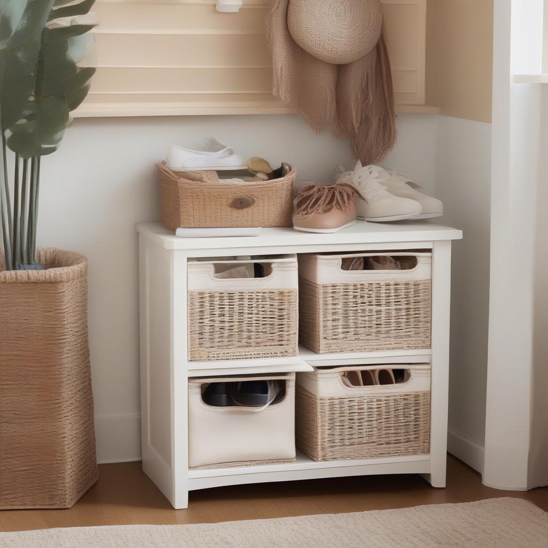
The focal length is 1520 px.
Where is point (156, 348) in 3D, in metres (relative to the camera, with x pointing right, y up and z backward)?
(-0.31, -0.20, -4.05)

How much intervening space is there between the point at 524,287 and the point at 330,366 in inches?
21.4

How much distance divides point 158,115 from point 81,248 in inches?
17.1

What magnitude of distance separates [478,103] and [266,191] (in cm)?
69

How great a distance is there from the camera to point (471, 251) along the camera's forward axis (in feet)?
14.1

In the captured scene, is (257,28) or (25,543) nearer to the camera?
(25,543)

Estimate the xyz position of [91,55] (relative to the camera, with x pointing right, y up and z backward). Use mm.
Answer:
(-476, 571, -3973)

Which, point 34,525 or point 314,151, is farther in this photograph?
point 314,151

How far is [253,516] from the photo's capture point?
148 inches

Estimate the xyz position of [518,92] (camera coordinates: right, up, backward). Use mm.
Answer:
(589, 438, -3666)

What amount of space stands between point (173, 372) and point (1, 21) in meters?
0.93

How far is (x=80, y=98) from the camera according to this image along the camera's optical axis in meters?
3.86

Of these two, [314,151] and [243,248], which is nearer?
[243,248]

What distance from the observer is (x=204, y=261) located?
3702 millimetres

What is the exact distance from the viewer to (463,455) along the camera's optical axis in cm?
442

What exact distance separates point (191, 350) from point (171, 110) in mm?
823

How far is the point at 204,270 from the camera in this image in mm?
3677

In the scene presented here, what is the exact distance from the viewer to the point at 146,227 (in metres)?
4.12

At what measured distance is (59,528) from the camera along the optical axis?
3.58 meters

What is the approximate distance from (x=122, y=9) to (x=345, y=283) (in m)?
1.00

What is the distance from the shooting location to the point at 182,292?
12.0 ft
